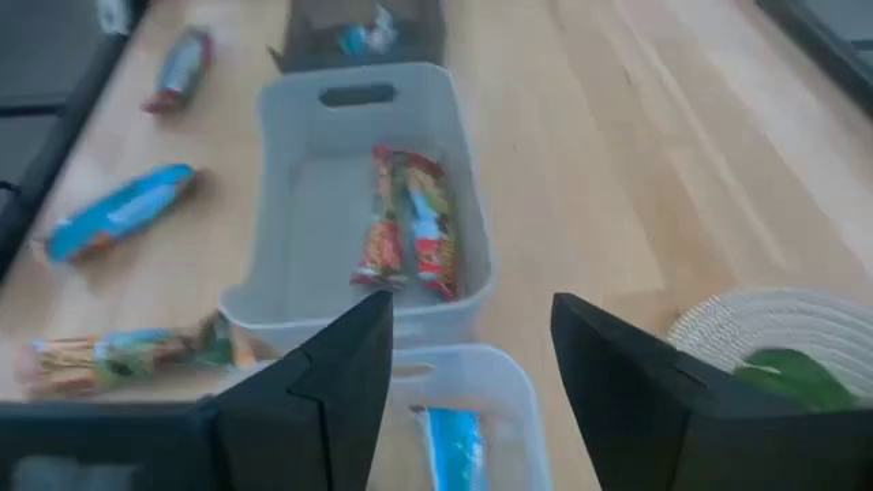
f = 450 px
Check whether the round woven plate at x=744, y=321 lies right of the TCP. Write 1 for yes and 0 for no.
1
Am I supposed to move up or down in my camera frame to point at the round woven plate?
Down
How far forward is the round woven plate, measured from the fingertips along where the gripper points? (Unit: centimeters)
14.8 centimeters
